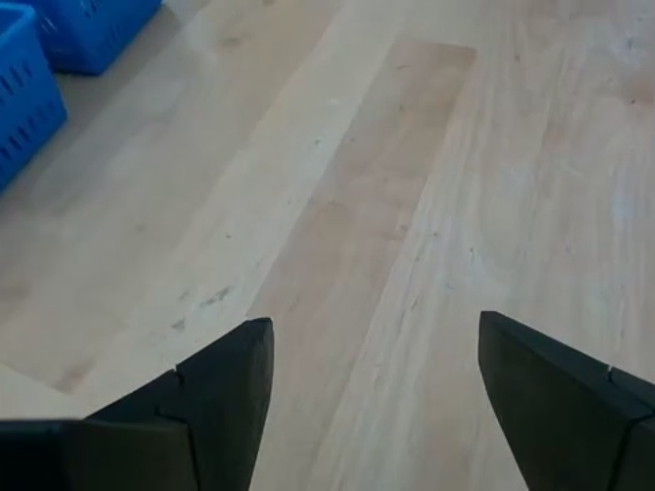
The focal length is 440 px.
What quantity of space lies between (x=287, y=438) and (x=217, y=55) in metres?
0.228

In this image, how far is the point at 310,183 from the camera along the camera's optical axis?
0.209 m

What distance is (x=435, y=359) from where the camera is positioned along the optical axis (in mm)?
158

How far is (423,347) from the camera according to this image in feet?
0.528

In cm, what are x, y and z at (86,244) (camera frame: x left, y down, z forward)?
(10.9, 0.0, 20.1)

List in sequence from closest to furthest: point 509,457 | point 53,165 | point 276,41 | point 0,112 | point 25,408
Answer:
1. point 509,457
2. point 25,408
3. point 0,112
4. point 53,165
5. point 276,41

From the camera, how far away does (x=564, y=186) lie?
0.195m

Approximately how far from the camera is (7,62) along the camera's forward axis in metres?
0.201

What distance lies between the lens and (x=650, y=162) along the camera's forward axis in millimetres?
198

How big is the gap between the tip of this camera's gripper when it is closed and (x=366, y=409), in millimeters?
55

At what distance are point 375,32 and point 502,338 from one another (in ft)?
0.775

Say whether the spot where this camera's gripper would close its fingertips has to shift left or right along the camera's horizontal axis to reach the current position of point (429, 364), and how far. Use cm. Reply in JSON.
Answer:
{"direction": "right", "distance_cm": 2.5}

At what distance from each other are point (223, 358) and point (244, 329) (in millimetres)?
16

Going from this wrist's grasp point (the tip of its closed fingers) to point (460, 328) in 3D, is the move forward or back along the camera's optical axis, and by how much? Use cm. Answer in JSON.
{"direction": "forward", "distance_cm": 5.4}

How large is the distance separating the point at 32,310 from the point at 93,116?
12.1cm

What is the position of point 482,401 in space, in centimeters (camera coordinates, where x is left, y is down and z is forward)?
(-5.3, 5.3, 14.8)

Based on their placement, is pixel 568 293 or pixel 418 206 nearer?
pixel 568 293

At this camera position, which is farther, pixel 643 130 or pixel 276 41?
pixel 276 41

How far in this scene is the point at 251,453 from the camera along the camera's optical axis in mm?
87

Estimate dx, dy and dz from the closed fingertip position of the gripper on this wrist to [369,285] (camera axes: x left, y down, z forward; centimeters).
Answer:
(-0.5, -0.4, 6.7)

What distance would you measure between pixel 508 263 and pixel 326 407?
0.091m

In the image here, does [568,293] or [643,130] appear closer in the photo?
[568,293]

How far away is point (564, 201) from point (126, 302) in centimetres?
19.1

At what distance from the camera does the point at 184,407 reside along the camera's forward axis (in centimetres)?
6.2

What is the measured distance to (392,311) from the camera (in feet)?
0.557

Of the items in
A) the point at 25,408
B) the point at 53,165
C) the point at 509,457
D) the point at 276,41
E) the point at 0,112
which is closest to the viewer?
the point at 509,457

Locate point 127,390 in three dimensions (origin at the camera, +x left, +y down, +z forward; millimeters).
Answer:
(73, 53, 162)
